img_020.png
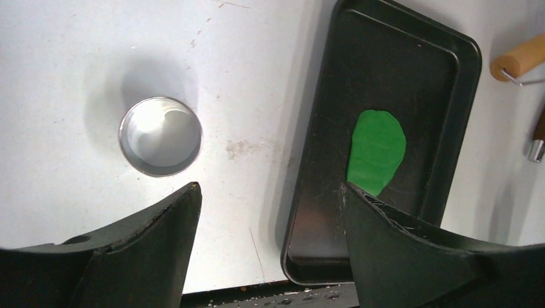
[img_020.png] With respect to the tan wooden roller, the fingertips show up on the left side of the frame.
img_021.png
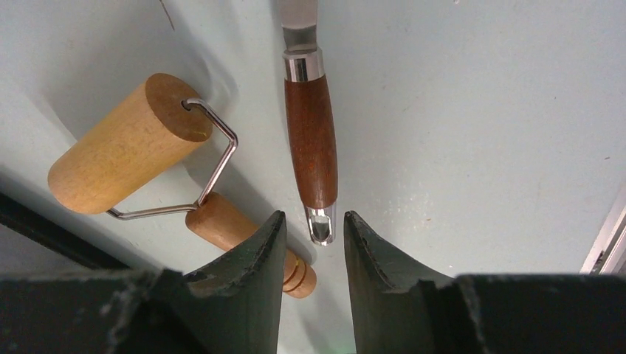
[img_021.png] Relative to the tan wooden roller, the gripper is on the right.
